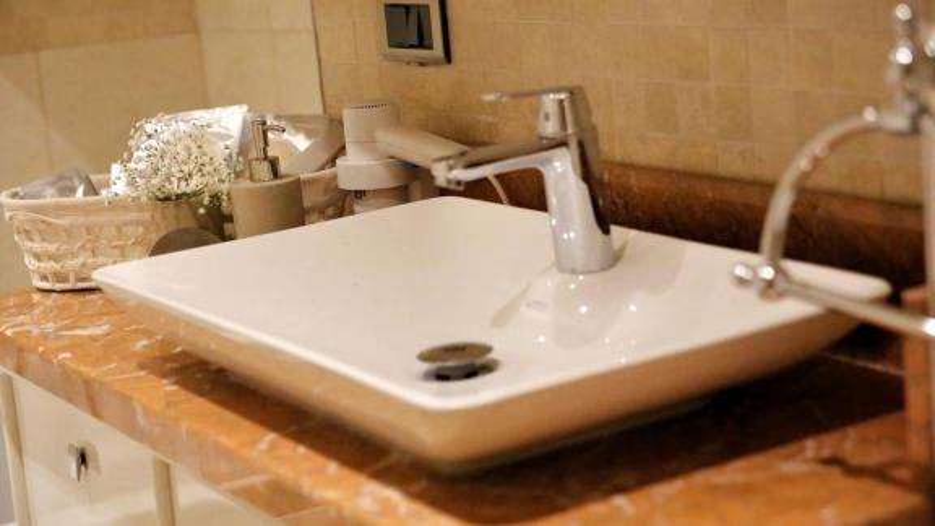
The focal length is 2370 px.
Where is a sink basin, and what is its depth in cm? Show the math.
Pixel: (484, 296)
Edges: (94, 276), (841, 335)
Size in the image = √((841 − 94)² + (335 − 276)²) = 749 px
Actual size ≈ 70.0 cm
Distance from the camera = focal length × actual size ÷ size in the image = 2370 × 70.0 ÷ 749 = 221.5 cm
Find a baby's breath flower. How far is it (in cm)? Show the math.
Pixel: (177, 163)
Edges: (124, 156), (237, 169)
Size in the image = √((237 − 124)² + (169 − 156)²) = 114 px
Actual size ≈ 12.8 cm
Distance from the camera = focal length × actual size ÷ size in the image = 2370 × 12.8 ÷ 114 = 266.1 cm
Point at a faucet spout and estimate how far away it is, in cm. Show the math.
Pixel: (559, 172)
Edges: (492, 94), (612, 265)
Size in the image = √((612 − 492)² + (265 − 94)²) = 209 px
Actual size ≈ 19.9 cm
Distance from the camera = focal length × actual size ÷ size in the image = 2370 × 19.9 ÷ 209 = 225.7 cm
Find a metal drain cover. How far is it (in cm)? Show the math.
Pixel: (458, 361)
Edges: (421, 361), (495, 361)
Size in the image = 495 − 421 = 74 px
Actual size ≈ 6.9 cm
Distance from the camera = focal length × actual size ÷ size in the image = 2370 × 6.9 ÷ 74 = 221.0 cm
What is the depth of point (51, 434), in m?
2.600
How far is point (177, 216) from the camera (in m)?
2.671
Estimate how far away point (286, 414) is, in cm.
219.0
